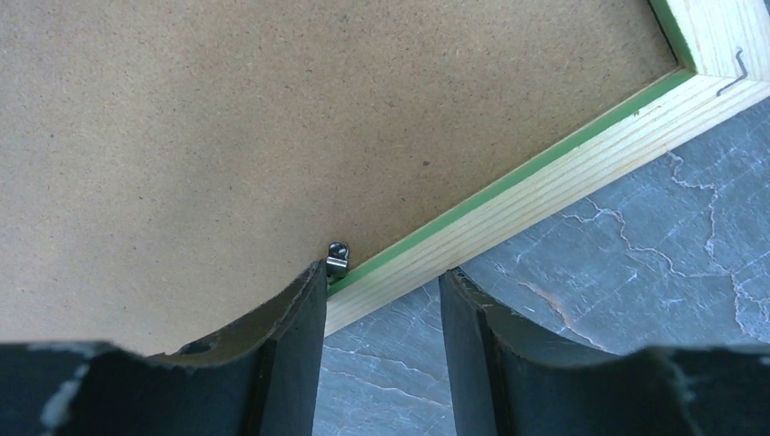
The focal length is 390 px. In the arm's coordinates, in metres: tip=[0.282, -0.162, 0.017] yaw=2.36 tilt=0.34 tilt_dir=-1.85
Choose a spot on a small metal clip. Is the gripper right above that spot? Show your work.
Small metal clip: pixel (338, 256)
Going straight down, the gripper lands at: (386, 268)
Offset right in the image ≈ -0.019 m
Offset up in the image ≈ 0.002 m
Image right, in the arm's axes = (cos(yaw), sin(yaw)) = (cos(2.36), sin(2.36)) = (-0.710, 0.704)
Image up, in the arm's axes = (-sin(yaw), cos(yaw)) = (-0.704, -0.710)
Move = offset right * image right + offset up * image up = -0.019 * (-0.710, 0.704) + 0.002 * (-0.704, -0.710) = (0.012, -0.015) m
Goal = tip + move = (0.282, -0.162) + (0.012, -0.015) = (0.294, -0.177) m
Length of the move = sqrt(0.012^2 + (-0.015)^2) = 0.019 m
Lined up (within 0.02 m)? 0.019 < 0.02, so yes
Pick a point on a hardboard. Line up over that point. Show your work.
Hardboard: pixel (236, 132)
Going straight down, the gripper lands at: (386, 268)
Offset right in the image ≈ -0.051 m
Offset up in the image ≈ 0.050 m
Image right, in the arm's axes = (cos(yaw), sin(yaw)) = (cos(2.36), sin(2.36)) = (-0.710, 0.704)
Image up, in the arm's axes = (-sin(yaw), cos(yaw)) = (-0.704, -0.710)
Move = offset right * image right + offset up * image up = -0.051 * (-0.710, 0.704) + 0.050 * (-0.704, -0.710) = (0.001, -0.071) m
Goal = tip + move = (0.282, -0.162) + (0.001, -0.071) = (0.283, -0.233) m
Length of the move = sqrt(0.001^2 + (-0.071)^2) = 0.071 m
Lined up already (within 0.02 m)? 0.071 >= 0.02, so no
